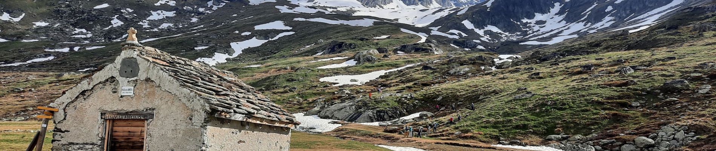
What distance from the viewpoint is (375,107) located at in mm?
55812

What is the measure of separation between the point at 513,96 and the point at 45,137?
155ft

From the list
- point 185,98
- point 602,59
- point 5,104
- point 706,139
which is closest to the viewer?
point 185,98

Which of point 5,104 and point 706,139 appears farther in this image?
point 5,104

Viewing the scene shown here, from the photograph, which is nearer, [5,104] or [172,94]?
[172,94]

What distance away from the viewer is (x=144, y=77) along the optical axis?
11047 mm

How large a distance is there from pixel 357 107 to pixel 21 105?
48.8 m

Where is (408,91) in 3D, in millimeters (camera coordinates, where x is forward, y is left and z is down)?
(67000, -8190, 2527)

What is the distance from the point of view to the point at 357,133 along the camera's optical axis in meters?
42.0

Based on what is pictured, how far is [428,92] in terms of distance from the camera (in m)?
63.5

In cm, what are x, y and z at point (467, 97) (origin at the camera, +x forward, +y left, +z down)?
(5809, -1528, 309)

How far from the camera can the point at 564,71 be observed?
68375 millimetres

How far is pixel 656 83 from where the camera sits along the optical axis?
46094 millimetres

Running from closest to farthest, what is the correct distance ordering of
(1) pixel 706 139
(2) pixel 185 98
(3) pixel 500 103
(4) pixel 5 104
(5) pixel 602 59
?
(2) pixel 185 98
(1) pixel 706 139
(3) pixel 500 103
(4) pixel 5 104
(5) pixel 602 59

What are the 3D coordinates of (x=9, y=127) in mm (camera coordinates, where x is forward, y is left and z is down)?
(30703, 25824, 3809)

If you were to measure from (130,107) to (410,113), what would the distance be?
46706 millimetres

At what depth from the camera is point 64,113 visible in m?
11.1

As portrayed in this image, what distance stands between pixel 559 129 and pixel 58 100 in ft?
125

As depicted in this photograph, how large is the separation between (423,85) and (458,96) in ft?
49.2

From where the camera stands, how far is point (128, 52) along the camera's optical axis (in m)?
11.2

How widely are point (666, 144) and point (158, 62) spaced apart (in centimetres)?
3392

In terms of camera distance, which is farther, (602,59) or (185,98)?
(602,59)

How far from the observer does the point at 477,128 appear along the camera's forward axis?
41656 millimetres
